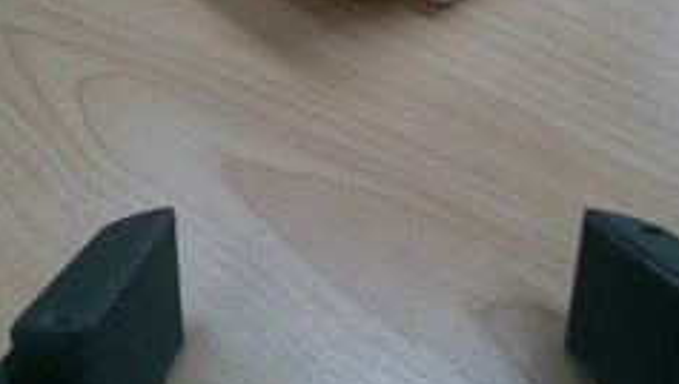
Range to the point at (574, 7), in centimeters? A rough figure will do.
16 centimeters

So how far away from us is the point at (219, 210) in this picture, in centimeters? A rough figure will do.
12 centimeters

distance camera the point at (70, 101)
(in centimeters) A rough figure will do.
14 centimeters

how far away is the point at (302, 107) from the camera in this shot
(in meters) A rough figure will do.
0.14 meters

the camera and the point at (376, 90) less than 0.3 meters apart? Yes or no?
yes

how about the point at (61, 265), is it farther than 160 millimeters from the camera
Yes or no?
no

